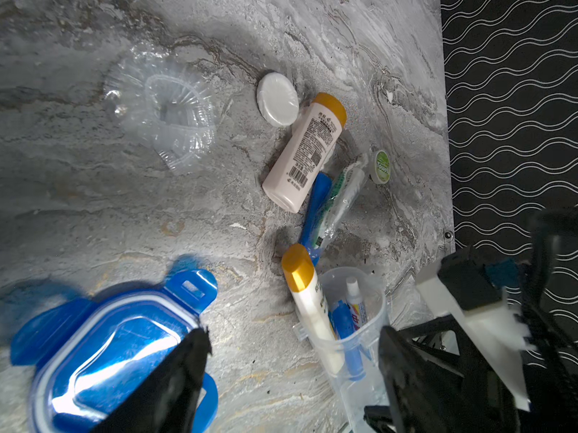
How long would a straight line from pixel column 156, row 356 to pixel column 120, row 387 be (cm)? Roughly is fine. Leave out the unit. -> 2
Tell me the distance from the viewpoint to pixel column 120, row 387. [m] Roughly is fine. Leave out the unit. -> 0.15
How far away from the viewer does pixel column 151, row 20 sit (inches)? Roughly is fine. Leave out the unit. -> 6
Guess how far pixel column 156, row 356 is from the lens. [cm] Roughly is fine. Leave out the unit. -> 16
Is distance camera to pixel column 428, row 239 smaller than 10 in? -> nope
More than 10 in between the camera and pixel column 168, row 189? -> nope
